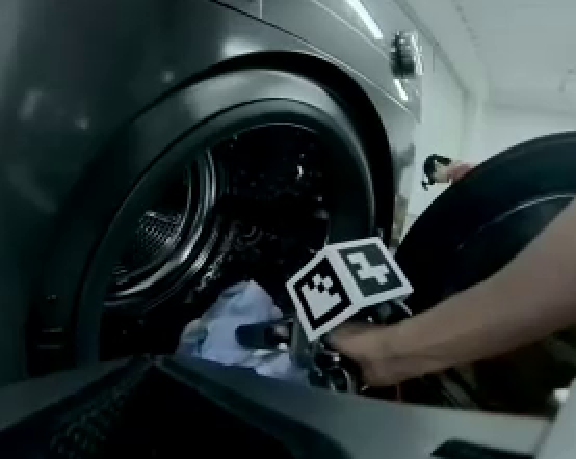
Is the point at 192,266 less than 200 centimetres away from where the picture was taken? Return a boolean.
True

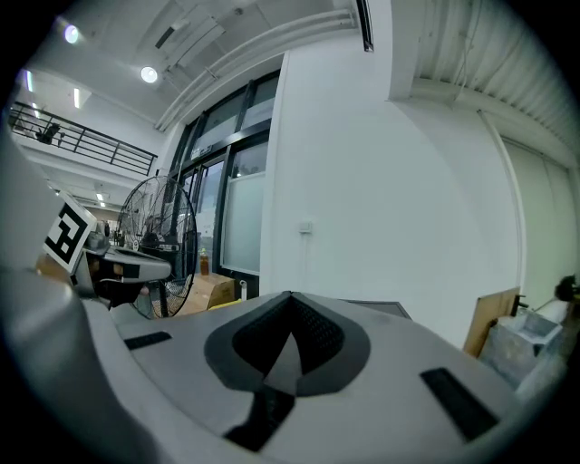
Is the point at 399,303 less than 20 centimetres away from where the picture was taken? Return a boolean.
False

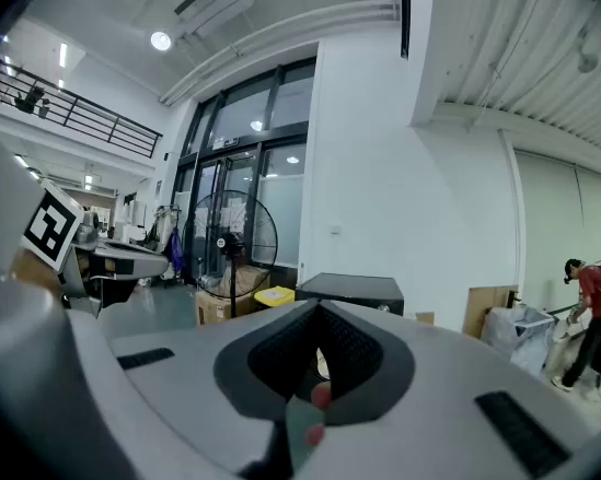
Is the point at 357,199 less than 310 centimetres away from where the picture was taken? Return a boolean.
True

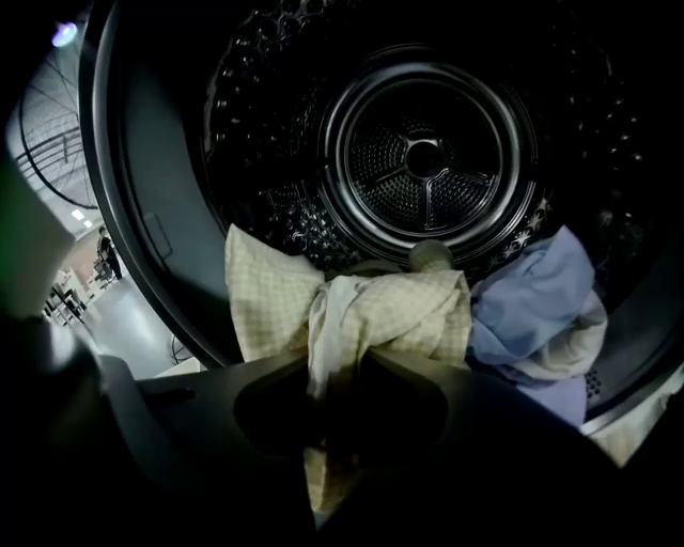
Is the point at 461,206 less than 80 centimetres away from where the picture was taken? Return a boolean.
True

